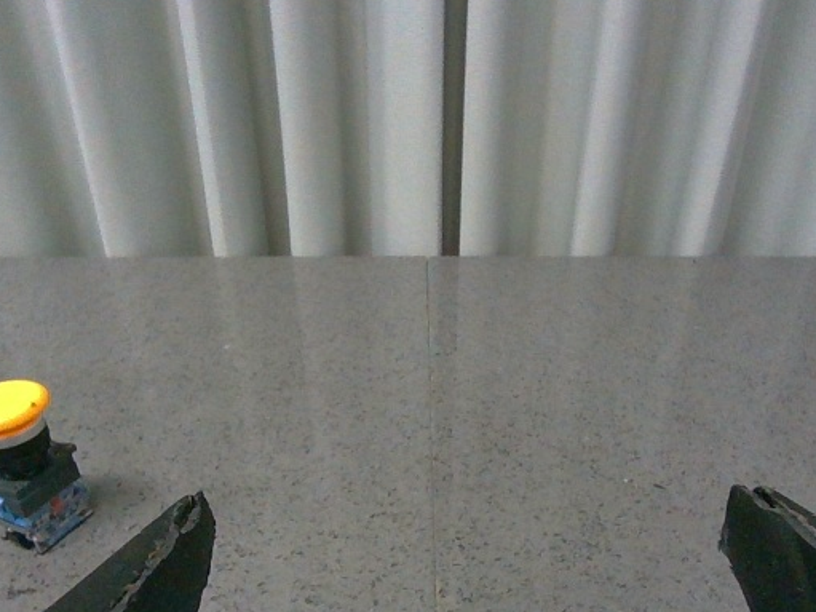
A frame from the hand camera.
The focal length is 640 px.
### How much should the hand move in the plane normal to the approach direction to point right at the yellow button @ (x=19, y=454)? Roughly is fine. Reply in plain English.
You'd move 7 inches left and 4 inches down.

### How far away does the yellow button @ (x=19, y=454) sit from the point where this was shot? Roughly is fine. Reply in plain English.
Roughly 11 inches from the viewpoint.

